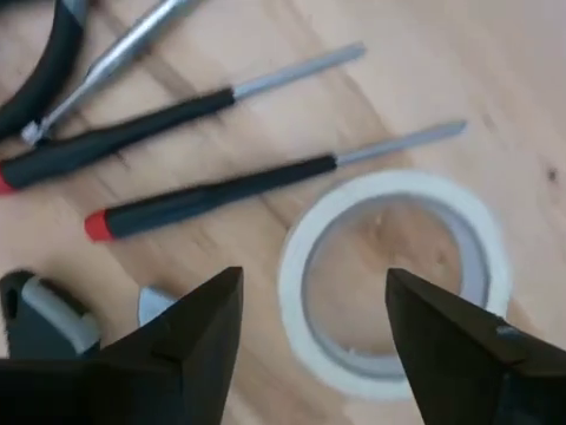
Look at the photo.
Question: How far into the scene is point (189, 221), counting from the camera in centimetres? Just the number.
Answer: 16.7

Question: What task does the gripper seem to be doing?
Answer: Reaching to grasp the tape roll

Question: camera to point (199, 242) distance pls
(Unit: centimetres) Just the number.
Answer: 16.8

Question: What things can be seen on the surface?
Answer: White tape roll, two screwdrivers, other partly visible tools

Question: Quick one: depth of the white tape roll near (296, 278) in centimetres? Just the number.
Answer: 15.7

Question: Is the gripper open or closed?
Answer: Open

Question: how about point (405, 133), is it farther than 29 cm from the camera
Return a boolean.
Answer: False

